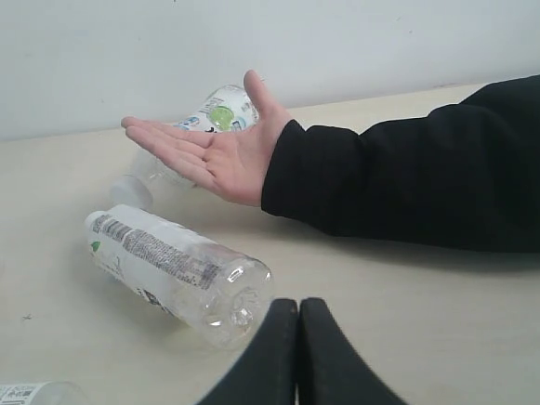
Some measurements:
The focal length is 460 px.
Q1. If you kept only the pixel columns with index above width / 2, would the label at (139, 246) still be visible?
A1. no

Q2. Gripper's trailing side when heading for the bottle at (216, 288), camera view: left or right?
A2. right

